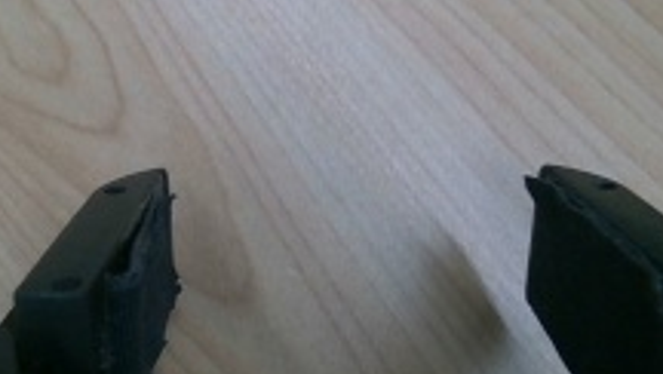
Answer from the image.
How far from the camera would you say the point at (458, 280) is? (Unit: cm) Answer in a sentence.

Looking through the camera, the point at (458, 280) is about 12 cm away.

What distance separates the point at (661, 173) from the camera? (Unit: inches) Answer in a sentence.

The range from the camera to the point at (661, 173) is 5 in.

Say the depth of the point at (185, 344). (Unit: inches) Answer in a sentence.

The point at (185, 344) appears at a camera distance of 4 in.

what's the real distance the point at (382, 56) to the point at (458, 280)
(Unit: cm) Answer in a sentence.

In the real scene, the point at (382, 56) and the point at (458, 280) are separated by 4 cm, point to point.

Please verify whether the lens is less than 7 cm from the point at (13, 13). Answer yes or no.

No

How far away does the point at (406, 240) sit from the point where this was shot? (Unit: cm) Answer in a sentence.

The point at (406, 240) lies at roughly 12 cm from the camera.

